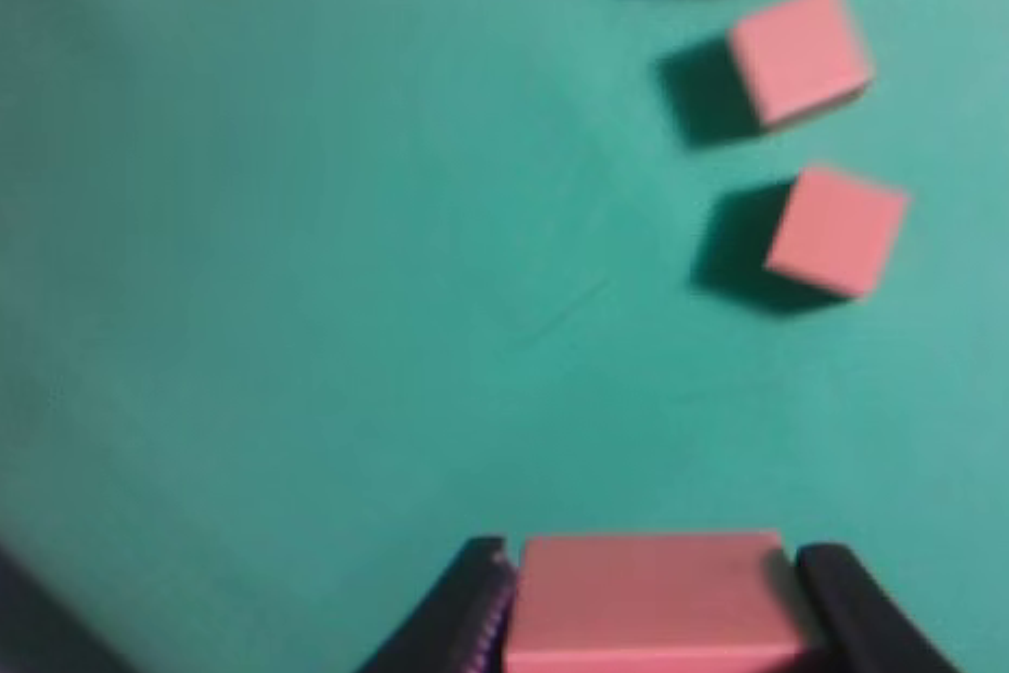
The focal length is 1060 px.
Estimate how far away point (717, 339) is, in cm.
32.7
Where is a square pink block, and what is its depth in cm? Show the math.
Position in the image: (840, 220)
Edge pixels: (818, 285), (856, 178)
Size in pixels = sqrt((856 - 818)**2 + (285 - 178)**2) = 114 px
True size ~ 3.1 cm
Depth = focal length * true size / size in pixels = 1060 * 3.1 / 114 = 28.8 cm
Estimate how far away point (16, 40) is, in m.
0.351
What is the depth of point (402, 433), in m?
0.336
